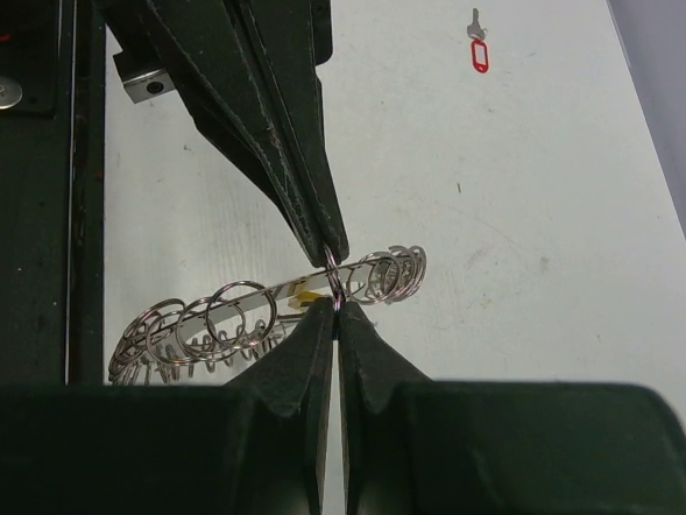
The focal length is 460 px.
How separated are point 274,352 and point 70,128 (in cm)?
36.7

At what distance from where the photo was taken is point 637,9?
67.9cm

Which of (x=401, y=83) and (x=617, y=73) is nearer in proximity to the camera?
(x=401, y=83)

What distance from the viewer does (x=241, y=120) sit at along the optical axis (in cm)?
12.3

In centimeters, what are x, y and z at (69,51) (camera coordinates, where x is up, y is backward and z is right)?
(17.6, -38.7, -23.4)

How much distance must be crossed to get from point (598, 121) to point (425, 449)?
70.2 centimetres

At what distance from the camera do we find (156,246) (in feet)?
1.214

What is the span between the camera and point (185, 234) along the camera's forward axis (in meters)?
0.380

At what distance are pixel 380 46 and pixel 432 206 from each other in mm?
198

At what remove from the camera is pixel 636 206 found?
59.2cm

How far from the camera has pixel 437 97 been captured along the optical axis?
524 mm

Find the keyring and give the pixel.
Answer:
(480, 56)

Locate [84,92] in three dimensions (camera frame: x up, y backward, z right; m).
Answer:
(0.140, -0.385, -0.220)

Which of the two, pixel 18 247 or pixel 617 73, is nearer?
pixel 18 247

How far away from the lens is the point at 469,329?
45.1 cm

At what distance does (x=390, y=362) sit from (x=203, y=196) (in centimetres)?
33.8

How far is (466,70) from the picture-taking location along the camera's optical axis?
21.81 inches

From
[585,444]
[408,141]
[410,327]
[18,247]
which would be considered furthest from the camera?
[408,141]
